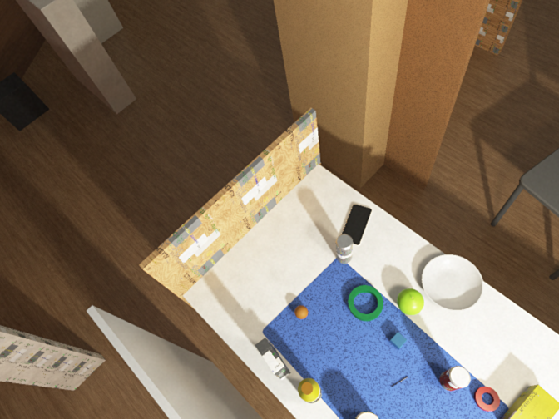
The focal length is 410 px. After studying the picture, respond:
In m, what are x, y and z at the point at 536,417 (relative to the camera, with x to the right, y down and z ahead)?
(0.662, 0.535, 1.056)

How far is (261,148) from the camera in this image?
2.715m

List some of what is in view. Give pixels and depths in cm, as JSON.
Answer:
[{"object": "bottle", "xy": [309, 391], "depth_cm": 107.7}, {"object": "block", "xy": [398, 340], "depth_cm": 122.7}, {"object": "bowl", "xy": [452, 283], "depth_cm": 131.2}, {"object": "can", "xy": [343, 248], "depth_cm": 128.0}]

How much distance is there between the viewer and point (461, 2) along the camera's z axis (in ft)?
4.592

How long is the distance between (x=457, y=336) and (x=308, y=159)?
760 millimetres

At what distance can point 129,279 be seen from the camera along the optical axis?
95.01 inches

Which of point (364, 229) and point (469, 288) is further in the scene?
point (364, 229)

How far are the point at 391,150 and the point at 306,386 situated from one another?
1.609 m

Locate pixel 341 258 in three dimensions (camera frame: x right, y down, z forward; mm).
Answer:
(203, 159, 1352)

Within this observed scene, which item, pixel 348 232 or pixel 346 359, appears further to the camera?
pixel 348 232

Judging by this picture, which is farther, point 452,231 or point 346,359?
point 452,231

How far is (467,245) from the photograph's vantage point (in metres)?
2.223

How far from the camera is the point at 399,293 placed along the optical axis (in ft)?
4.175

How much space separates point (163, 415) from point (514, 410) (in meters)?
1.606

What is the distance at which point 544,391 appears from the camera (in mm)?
1081

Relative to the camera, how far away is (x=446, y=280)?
1.319 meters

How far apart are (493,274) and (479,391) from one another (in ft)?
3.740

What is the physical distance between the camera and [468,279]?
1.306m
